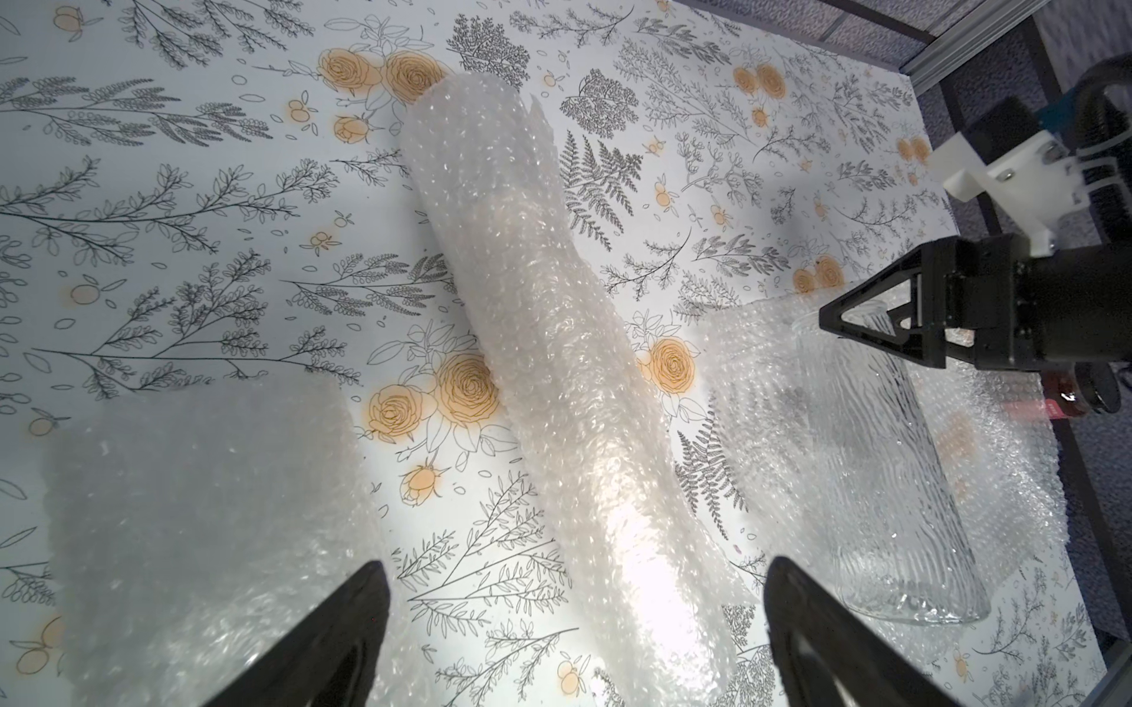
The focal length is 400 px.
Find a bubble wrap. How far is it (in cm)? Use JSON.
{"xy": [650, 572], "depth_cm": 18.5}
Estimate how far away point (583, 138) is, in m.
0.305
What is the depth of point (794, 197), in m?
0.392
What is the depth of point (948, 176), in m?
0.247
